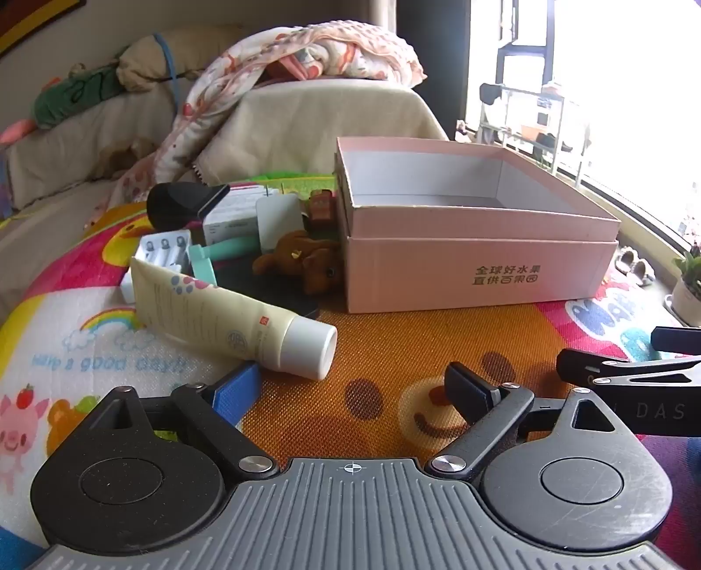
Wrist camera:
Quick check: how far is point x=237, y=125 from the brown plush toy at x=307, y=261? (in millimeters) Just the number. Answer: 278
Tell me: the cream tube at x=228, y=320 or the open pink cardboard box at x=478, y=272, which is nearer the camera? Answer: cream tube
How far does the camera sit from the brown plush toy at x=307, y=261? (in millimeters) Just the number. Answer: 194
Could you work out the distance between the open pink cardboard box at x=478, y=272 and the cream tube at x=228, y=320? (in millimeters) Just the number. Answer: 140
